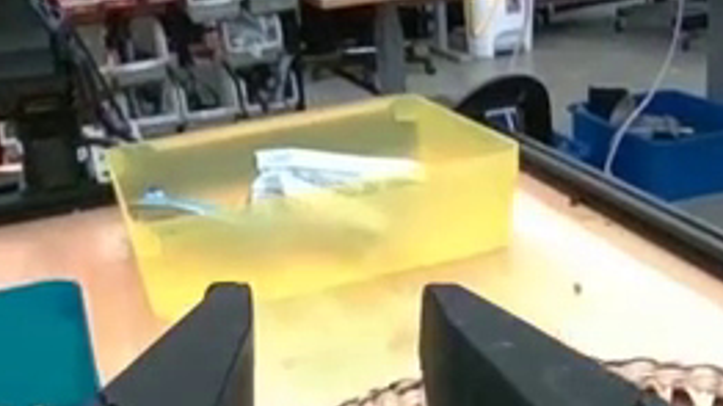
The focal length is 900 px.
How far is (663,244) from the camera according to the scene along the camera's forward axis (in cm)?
60.1

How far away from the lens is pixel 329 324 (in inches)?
20.52

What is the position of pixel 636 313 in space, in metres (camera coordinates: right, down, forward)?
(0.149, 0.060, 0.519)

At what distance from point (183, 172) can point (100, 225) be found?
9.6 cm

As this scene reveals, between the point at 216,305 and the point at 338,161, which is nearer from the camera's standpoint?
the point at 216,305

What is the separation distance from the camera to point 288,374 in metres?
0.47

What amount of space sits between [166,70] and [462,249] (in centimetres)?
270.6

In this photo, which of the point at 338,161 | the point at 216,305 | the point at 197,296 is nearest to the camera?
the point at 216,305

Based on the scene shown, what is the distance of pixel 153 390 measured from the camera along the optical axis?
0.244ft

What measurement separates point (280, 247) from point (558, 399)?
46.9 cm

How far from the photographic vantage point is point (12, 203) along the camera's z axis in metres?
0.72

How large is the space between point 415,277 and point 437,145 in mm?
136

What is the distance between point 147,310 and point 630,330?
0.28 m

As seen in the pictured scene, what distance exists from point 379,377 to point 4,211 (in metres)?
0.41

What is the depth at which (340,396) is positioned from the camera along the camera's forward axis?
45.2 cm

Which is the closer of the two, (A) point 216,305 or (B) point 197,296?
(A) point 216,305

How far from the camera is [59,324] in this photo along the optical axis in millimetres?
448

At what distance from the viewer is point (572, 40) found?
4788 mm

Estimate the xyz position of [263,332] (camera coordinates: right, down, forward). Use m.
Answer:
(-0.058, 0.075, 0.523)

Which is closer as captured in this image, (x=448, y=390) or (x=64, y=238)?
(x=448, y=390)

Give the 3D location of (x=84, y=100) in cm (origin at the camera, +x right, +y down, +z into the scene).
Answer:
(-23.7, -8.7, 73.9)

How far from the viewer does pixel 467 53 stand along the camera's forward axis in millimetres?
4645

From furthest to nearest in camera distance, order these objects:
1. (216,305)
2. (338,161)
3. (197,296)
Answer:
(338,161) > (197,296) > (216,305)
